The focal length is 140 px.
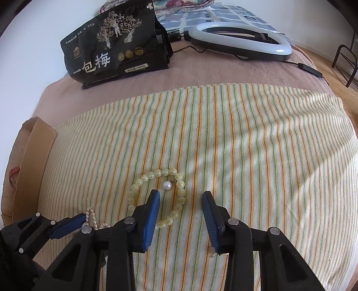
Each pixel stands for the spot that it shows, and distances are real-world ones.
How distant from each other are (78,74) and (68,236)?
0.322 metres

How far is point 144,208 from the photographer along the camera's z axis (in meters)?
0.089

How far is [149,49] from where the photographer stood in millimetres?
201

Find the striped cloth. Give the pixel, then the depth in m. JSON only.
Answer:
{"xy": [224, 133], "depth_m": 0.149}

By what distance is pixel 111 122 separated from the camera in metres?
0.192

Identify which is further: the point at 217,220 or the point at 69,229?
the point at 69,229

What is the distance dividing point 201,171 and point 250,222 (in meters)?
0.069

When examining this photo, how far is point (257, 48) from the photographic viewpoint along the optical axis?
183 millimetres

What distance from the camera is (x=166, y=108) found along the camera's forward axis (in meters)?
0.181

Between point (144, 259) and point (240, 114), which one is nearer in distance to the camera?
point (144, 259)

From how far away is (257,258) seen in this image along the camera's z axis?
0.280 feet

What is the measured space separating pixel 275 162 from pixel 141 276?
0.591 ft

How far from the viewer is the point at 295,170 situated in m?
0.113

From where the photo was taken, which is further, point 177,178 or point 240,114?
point 240,114

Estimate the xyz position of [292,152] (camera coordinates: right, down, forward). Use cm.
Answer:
(12.5, 0.5, 12.2)

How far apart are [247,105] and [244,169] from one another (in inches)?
3.32

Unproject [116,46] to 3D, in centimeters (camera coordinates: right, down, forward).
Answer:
(-11.5, -18.5, 20.0)

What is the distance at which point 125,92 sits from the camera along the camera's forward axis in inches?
9.01
